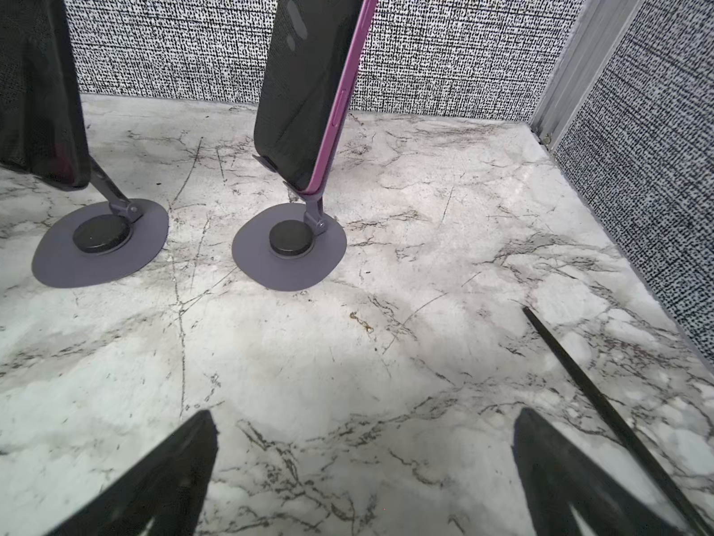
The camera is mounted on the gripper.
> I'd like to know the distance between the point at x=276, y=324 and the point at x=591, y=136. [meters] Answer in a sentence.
In the real scene, the point at x=276, y=324 and the point at x=591, y=136 are separated by 0.429 meters, point to point.
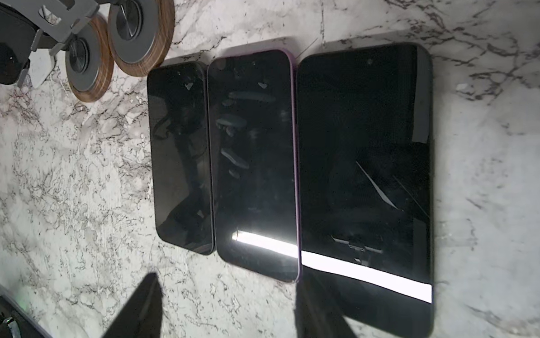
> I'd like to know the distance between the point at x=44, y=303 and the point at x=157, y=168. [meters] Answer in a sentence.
In the real scene, the point at x=44, y=303 and the point at x=157, y=168 are separated by 0.355 meters, point to point.
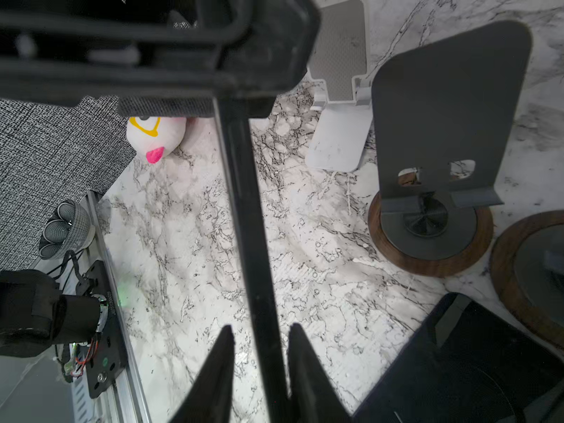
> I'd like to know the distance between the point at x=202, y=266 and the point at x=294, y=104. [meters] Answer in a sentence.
In the real scene, the point at x=202, y=266 and the point at x=294, y=104 are separated by 0.258 meters, point to point.
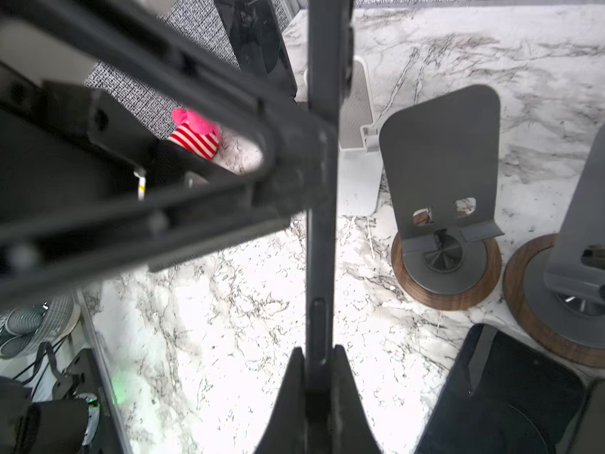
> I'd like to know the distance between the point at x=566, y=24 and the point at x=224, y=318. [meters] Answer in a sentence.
In the real scene, the point at x=566, y=24 and the point at x=224, y=318 are separated by 0.525 meters, point to point.
